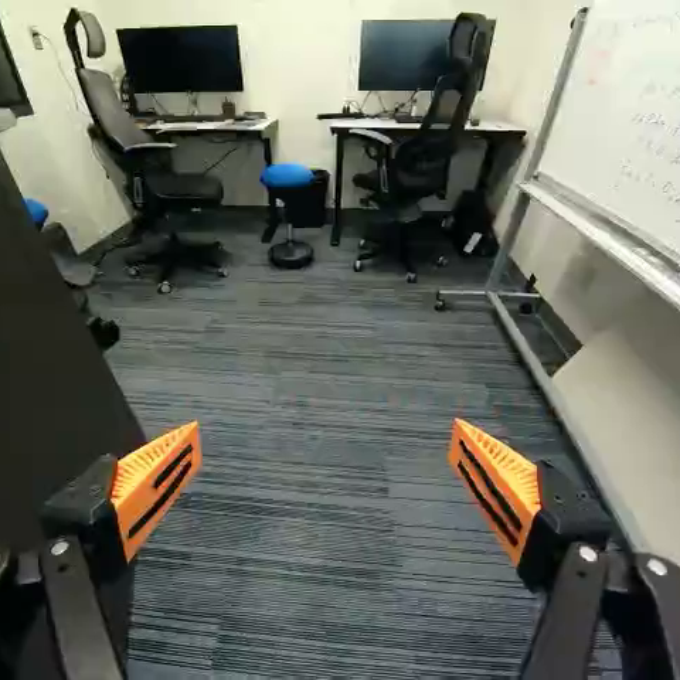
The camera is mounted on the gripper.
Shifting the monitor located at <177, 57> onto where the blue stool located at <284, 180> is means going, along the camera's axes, 74.1 cm right, 98.9 cm down and 28.6 cm back.
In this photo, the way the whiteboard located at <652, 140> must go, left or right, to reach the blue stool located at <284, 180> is left.
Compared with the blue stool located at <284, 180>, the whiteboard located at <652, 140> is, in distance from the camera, closer.
